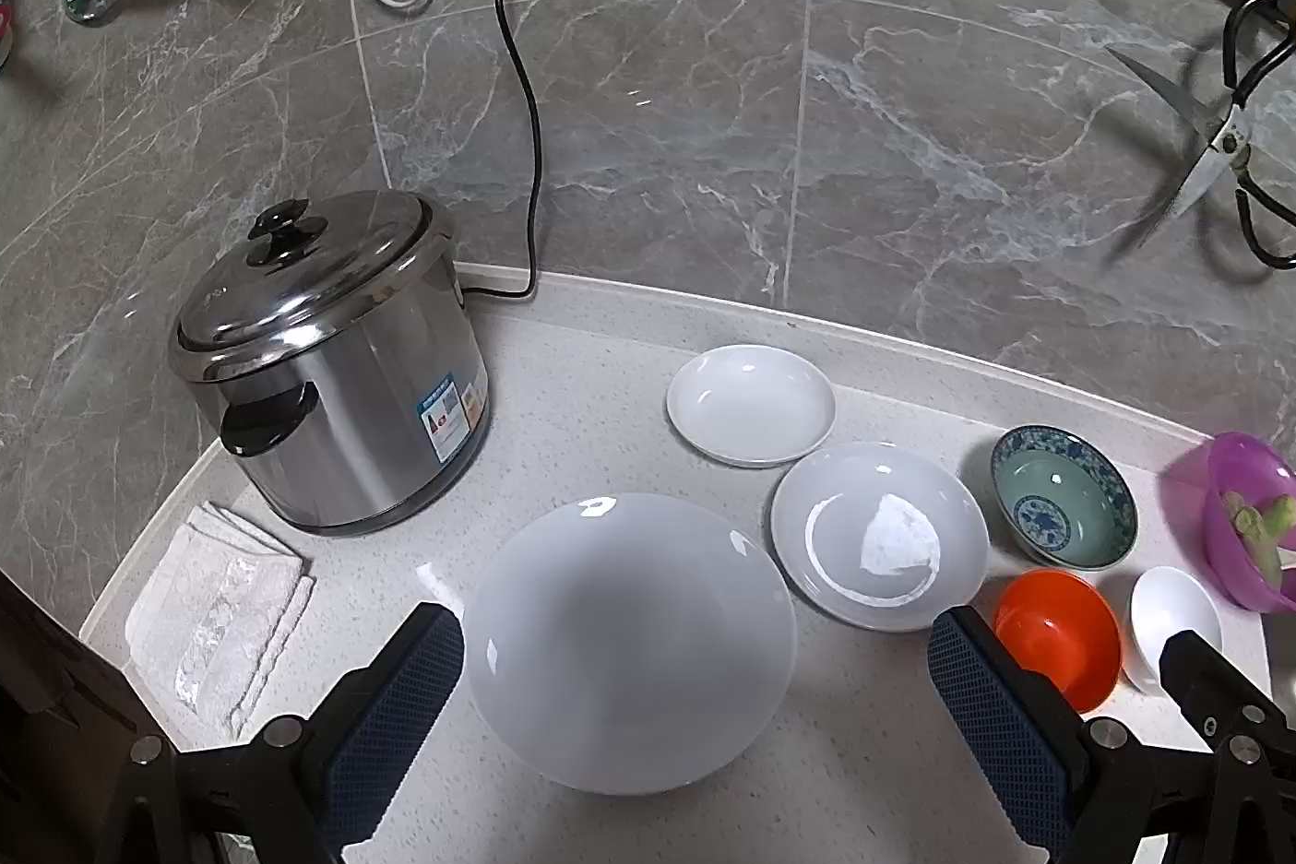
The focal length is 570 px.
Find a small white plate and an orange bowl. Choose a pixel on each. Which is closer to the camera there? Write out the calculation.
Small white plate: pixel (752, 405), depth ≈ 50.5 cm
Orange bowl: pixel (1059, 638), depth ≈ 33.6 cm
Comparison: 33.6 < 50.5
Answer: orange bowl
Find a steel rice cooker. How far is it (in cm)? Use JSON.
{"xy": [330, 361], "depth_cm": 28.6}
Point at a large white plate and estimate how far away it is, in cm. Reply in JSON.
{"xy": [630, 643], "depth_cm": 35.6}
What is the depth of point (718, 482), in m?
0.448
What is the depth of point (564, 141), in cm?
44.4
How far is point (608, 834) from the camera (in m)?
0.270
